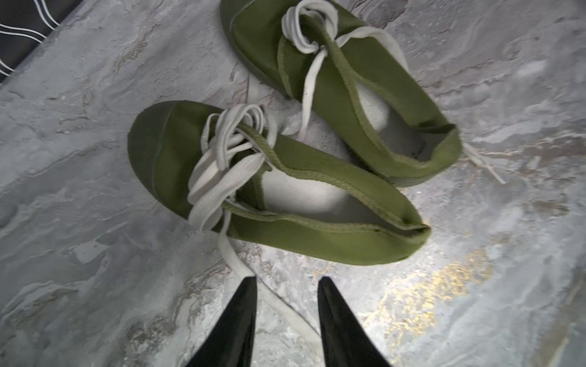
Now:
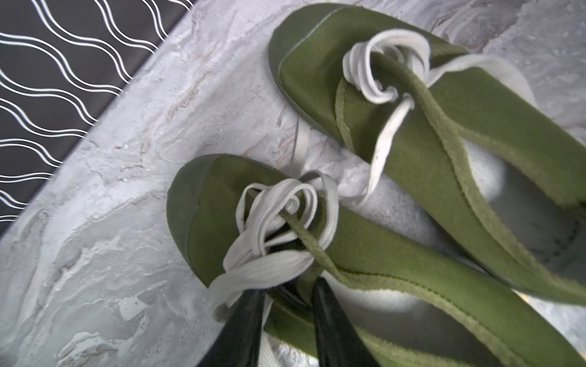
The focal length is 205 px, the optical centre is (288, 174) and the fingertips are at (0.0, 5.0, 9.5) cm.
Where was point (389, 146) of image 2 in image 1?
[314, 84]
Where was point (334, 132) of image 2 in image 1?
[277, 79]
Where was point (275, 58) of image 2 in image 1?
[227, 17]
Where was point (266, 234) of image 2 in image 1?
[228, 146]
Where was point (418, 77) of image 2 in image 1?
[329, 34]
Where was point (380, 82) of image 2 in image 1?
[308, 38]
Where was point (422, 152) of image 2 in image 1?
[332, 88]
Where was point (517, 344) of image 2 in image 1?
[382, 201]
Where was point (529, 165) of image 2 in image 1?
[396, 102]
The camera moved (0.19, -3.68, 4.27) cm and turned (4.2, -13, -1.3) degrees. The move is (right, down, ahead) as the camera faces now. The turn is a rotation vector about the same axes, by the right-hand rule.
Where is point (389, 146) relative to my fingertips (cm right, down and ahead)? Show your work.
Same point in image 1: (314, 84)
Lens distortion: small, but non-square pixels can throw off triangulation
Depth by eye ≈ 11.6 cm
Right of the camera = (x − centre x) × depth ÷ focal length = (389 − 288) × 11.6 ÷ 205 = 5.7 cm
Down from the camera = (y − centre y) × depth ÷ focal length = (146 − 174) × 11.6 ÷ 205 = -1.6 cm
From the fingertips = (right, down, depth) − fingertips = (5.7, -1.6, 11.6) − (0.0, 5.0, 9.5) = (5.7, -6.6, 2.1) cm
Between the fingers? no
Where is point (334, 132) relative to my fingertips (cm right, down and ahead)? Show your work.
Same point in image 1: (277, 79)
Lens distortion: small, but non-square pixels can throw off triangulation
Depth by eye ≈ 14.7 cm
Right of the camera ≈ 3.3 cm
Down from the camera ≈ -2.8 cm
From the fingertips = (right, down, depth) − fingertips = (3.3, -2.8, 14.7) − (0.0, 5.0, 9.5) = (3.3, -7.8, 5.2) cm
Between the fingers? no
